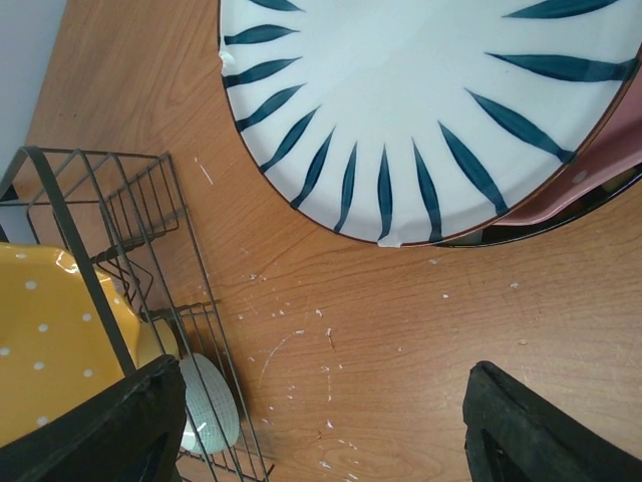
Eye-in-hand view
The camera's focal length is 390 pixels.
1. distance from the surface at (636, 170) to the pink plate at (592, 171)?
0.02 meters
2. distance from the surface at (181, 274) to the surface at (63, 338)?
0.14 meters
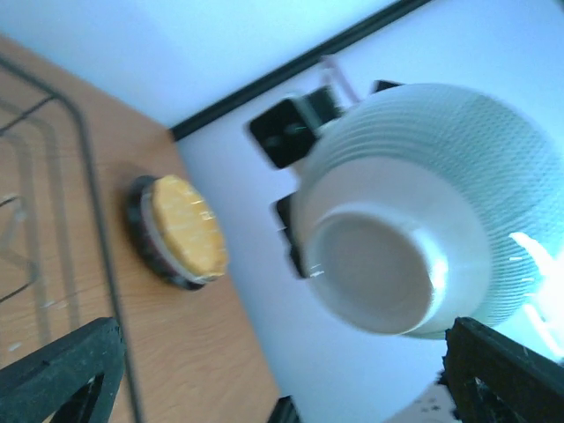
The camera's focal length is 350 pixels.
3. distance from the surface at (330, 360) to the orange white-dotted plate at (185, 225)?
0.48 meters
4. distance from the surface at (258, 176) to the surface at (25, 275)?
0.59 meters
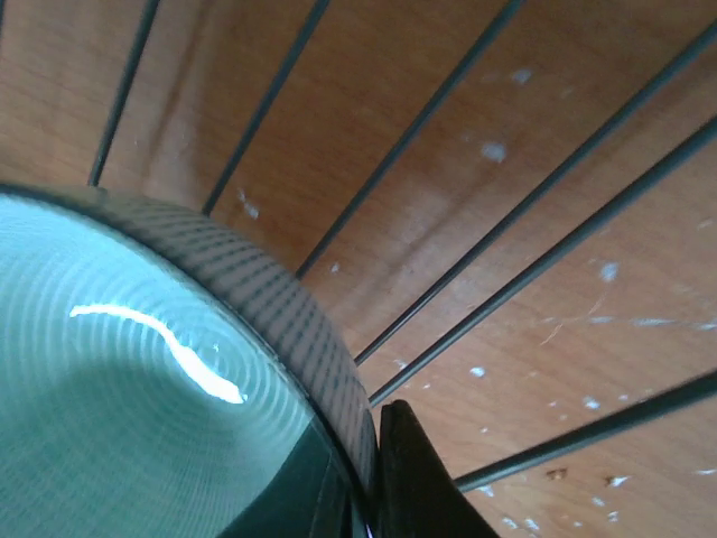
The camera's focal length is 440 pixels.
5. distance from the pale mint-green bowl at (136, 382) to the surface at (455, 415)?
0.11 meters
6. distance from the surface at (276, 109) to the surface at (604, 157)?
0.08 meters
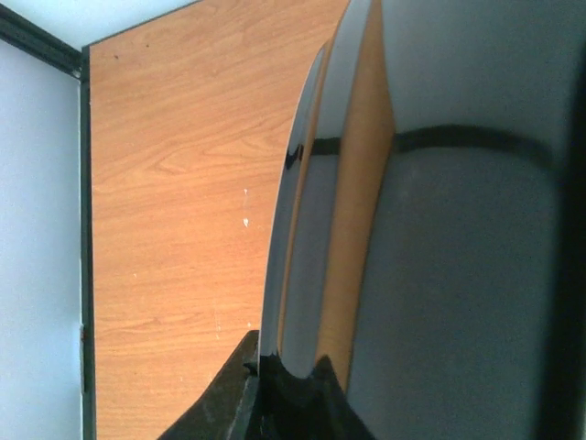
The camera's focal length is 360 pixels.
7. distance from the surface at (133, 381) to the surface at (175, 352)?
0.07 meters
8. distance from the surface at (188, 53) to the surface at (32, 151)?
0.26 meters
